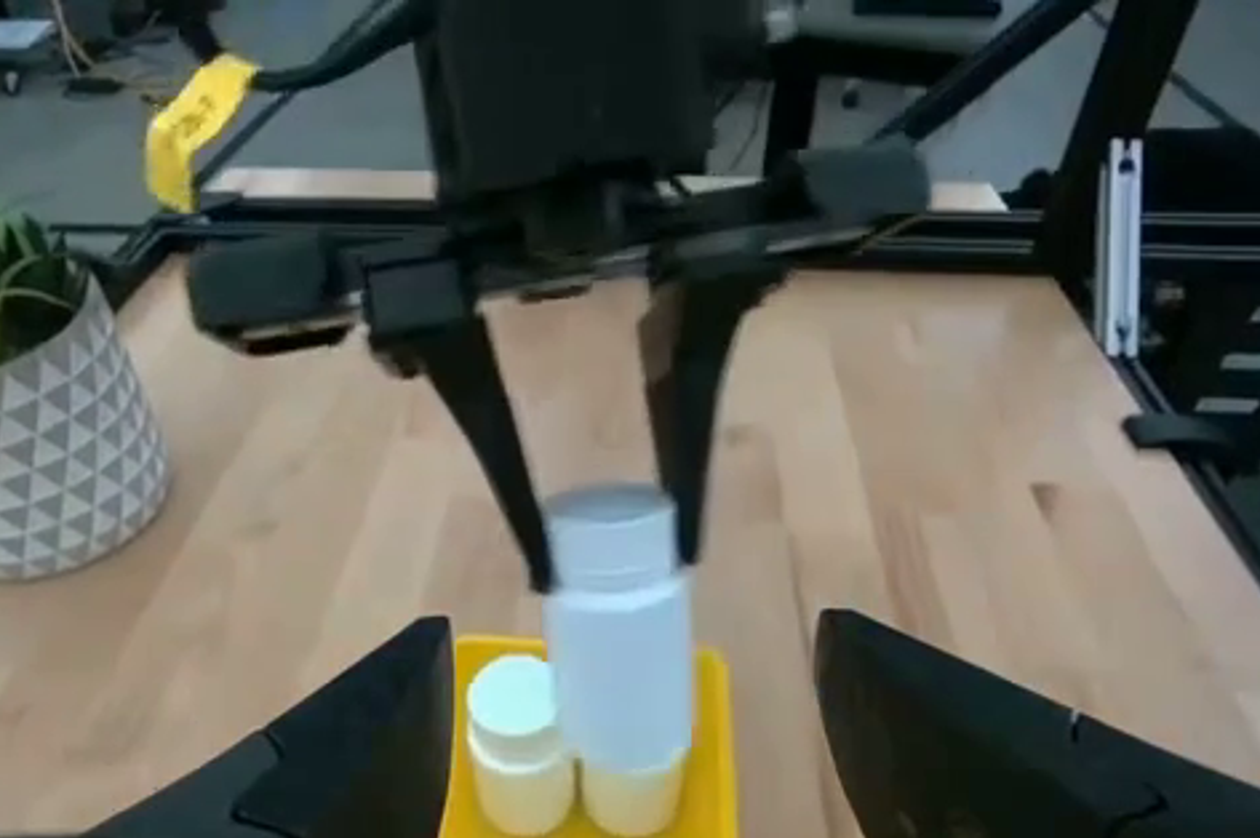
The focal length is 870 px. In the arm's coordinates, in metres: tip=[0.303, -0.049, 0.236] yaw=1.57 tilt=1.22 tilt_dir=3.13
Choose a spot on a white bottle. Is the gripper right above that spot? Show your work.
White bottle: at (615, 609)
Spot straight below the gripper: below the image
Gap right in the image ≈ 0.007 m
Gap up in the image ≈ 0.074 m
Image right, in the arm's axes = (cos(yaw), sin(yaw)) = (cos(1.57), sin(1.57)) = (0.001, 1.000)
Image up, in the arm's axes = (-sin(yaw), cos(yaw)) = (-1.000, 0.001)
Move = gap right * image right + gap up * image up = 0.007 * (0.001, 1.000) + 0.074 * (-1.000, 0.001) = (-0.074, 0.007) m
Target = tip + move = (0.303, -0.049) + (-0.074, 0.007) = (0.229, -0.042) m
Distance to move = sqrt((-0.074)^2 + 0.007^2) = 0.074 m
Lined up (within 0.02 m)? 0.074 >= 0.02, so no
